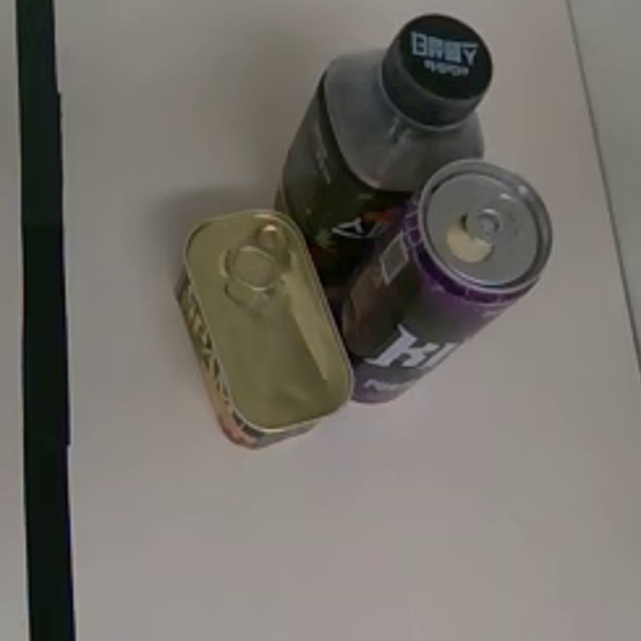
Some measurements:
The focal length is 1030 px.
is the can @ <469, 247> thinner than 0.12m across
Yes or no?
Yes

